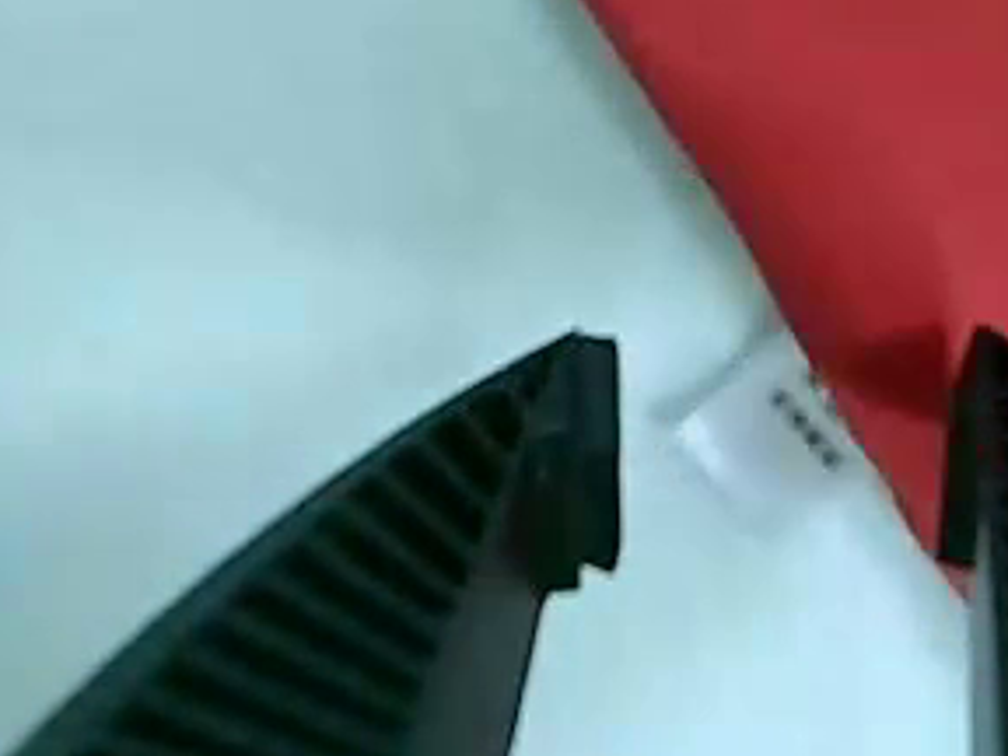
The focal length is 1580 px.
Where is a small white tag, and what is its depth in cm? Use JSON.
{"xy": [771, 442], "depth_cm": 14.1}
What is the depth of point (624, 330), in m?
0.14
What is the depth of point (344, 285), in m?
0.14
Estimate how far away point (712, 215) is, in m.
0.13
